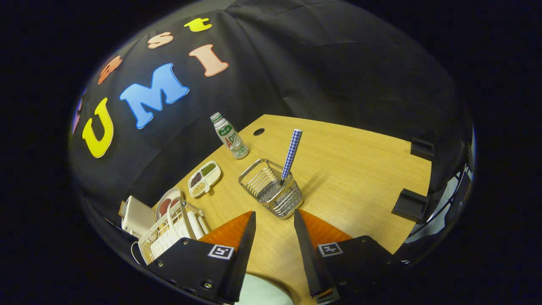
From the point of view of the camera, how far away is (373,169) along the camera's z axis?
24.6cm

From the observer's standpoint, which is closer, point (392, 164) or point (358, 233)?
point (358, 233)

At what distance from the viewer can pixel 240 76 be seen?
70.0 centimetres

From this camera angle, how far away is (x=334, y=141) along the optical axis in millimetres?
360

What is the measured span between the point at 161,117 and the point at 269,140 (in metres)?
0.574

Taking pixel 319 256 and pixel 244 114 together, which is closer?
pixel 319 256

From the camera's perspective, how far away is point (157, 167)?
0.524m

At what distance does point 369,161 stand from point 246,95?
0.784m

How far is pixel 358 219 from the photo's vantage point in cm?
18.5

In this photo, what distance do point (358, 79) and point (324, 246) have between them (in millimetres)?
682

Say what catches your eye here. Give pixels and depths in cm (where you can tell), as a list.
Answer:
- wire basket [271, 187]
- spoon [292, 154]
- plate [264, 292]
- small bottle [229, 136]: 40.6 cm
- white dish rack [169, 233]

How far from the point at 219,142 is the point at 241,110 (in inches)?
10.19

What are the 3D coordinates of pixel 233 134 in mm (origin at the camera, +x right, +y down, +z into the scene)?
(-129, -84, 412)

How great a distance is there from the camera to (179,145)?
59.6 cm

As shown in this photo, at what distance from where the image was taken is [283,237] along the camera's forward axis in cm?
21.5

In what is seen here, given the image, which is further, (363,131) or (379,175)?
(363,131)

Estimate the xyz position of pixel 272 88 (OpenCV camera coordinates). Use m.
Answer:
(-0.012, -0.529, 0.819)

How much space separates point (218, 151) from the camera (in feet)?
1.944
